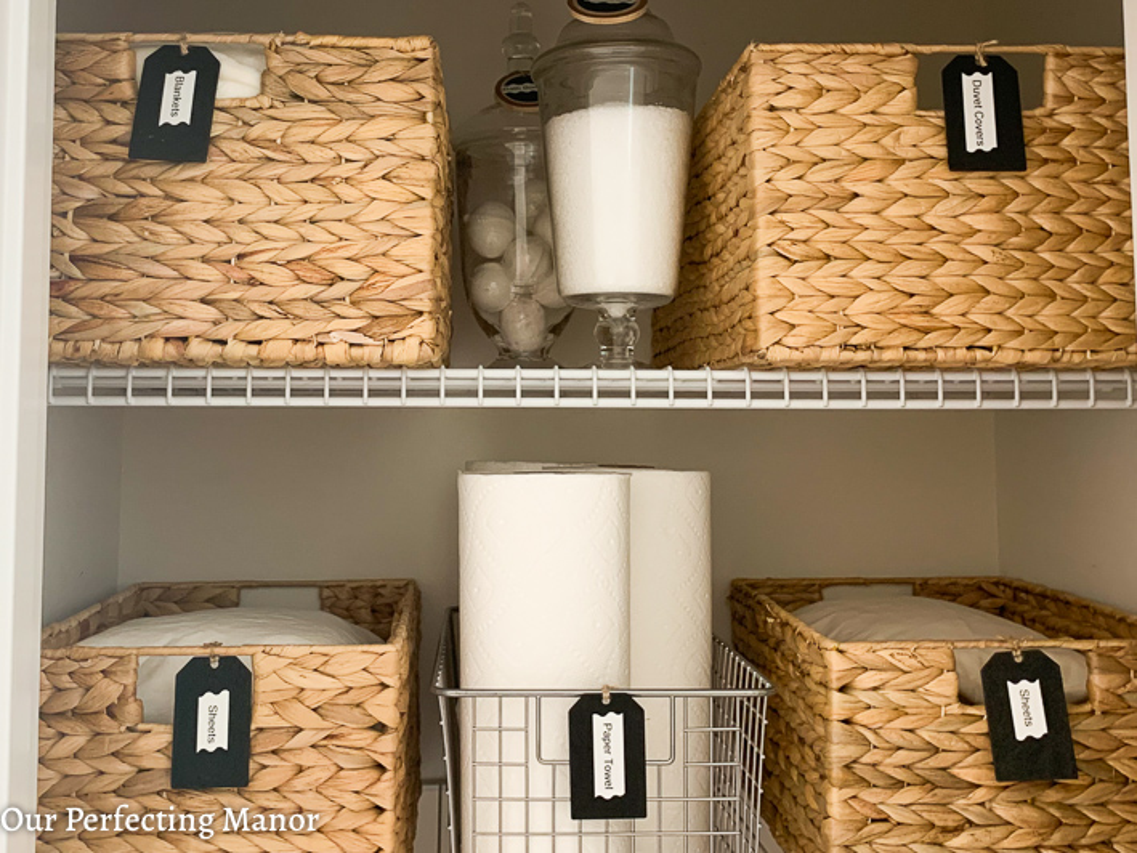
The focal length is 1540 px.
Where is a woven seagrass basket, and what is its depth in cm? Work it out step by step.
Location: (257, 214)
Edges: (55, 233), (449, 191)
Size in pixels = √((449 - 55)² + (233 - 191)²) = 396 px
Real size ≈ 27.5 cm
Distance from the camera = focal length × real size / size in pixels = 1540 × 27.5 / 396 = 106.9 cm
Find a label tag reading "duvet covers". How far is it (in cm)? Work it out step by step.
Location: (983, 116)
Edges: (974, 56), (991, 170)
Size in pixels = √((991 - 974)² + (170 - 56)²) = 115 px
Real size ≈ 8.2 cm
Distance from the camera = focal length × real size / size in pixels = 1540 × 8.2 / 115 = 109.8 cm
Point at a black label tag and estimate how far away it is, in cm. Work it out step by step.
Location: (212, 723)
Edges: (204, 788), (218, 658)
Size in pixels = √((218 - 204)² + (788 - 658)²) = 131 px
Real size ≈ 8.8 cm
Distance from the camera = focal length × real size / size in pixels = 1540 × 8.8 / 131 = 103.5 cm
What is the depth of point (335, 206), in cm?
107.0
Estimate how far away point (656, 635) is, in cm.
116.1
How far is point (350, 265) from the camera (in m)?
1.06
